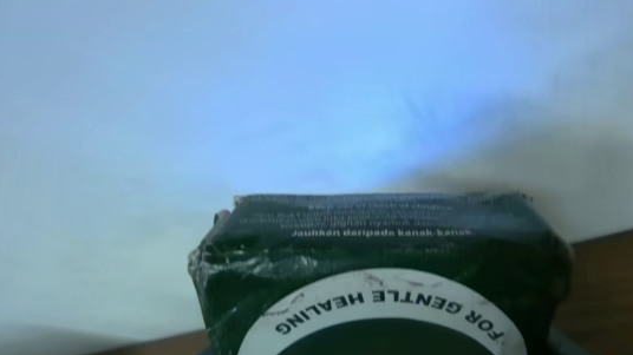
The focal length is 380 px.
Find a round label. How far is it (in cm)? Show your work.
Position in the image: (386, 347)
Edge pixels: (241, 346), (524, 346)
Apparent size = 524 - 241 = 283 px
Physical size: about 5.0 cm
Depth = focal length * physical size / apparent size = 380 * 5.0 / 283 = 6.7 cm
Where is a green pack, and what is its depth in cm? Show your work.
Position in the image: (380, 297)
Edge pixels: (202, 309), (555, 307)
Apparent size = sqrt((555 - 202)^2 + (309 - 307)^2) = 353 px
Physical size: about 6.0 cm
Depth = focal length * physical size / apparent size = 380 * 6.0 / 353 = 6.5 cm
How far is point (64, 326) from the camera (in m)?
0.397
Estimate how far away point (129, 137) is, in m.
0.220
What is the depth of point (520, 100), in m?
0.189
